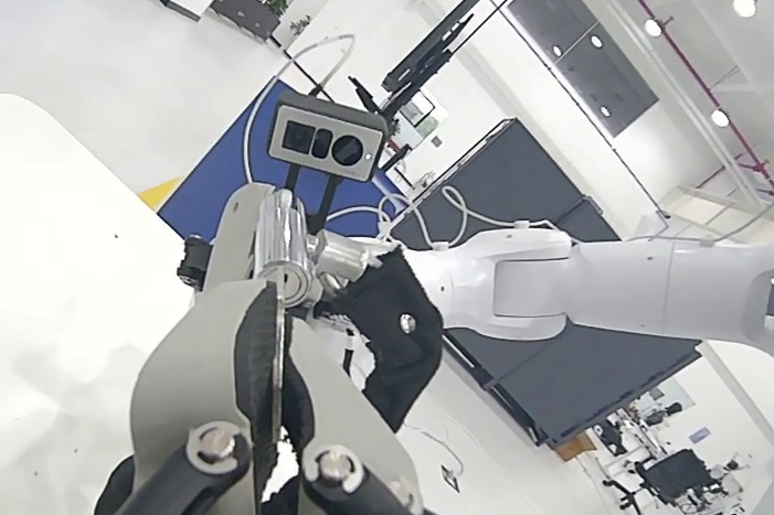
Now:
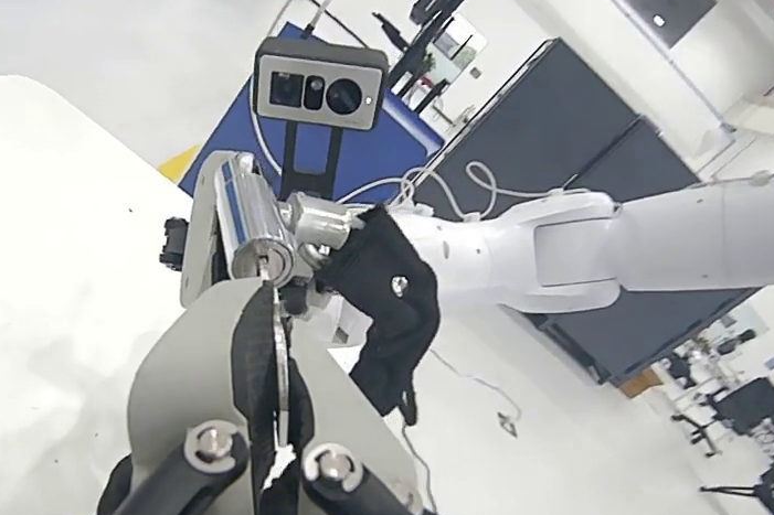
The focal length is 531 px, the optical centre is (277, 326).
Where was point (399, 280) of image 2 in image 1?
[407, 318]
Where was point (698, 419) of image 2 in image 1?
[627, 486]
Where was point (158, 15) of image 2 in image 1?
[141, 53]
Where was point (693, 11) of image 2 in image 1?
[637, 106]
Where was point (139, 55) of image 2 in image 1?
[120, 88]
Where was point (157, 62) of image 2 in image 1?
[136, 97]
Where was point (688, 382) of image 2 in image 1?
[618, 449]
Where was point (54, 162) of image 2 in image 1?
[46, 182]
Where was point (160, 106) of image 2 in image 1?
[136, 139]
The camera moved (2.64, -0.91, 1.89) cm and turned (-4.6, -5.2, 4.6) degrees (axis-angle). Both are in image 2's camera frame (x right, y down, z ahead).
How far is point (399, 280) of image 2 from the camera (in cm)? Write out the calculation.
Same point in image 1: (407, 318)
Lens distortion: small
Corrected for the turn = (407, 318) rotated by (4.6, 5.2, -4.6) degrees = (457, 262)
Parallax in x = 457 − 399 = 58 px
Pixels from centre = 457 − 277 = 180 px
Depth = (focal length × move right − pixels from centre × move ahead) / parallax = (531 × 2.64 − 180 × 1.89) / 58 = (1401.84 − 340.2) / 58 = 1061.64 / 58 = 18.3 cm
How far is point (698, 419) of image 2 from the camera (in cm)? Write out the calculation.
Same point in image 1: (627, 486)
Lens distortion: too large to triangulate
Depth ≈ 485.1 cm
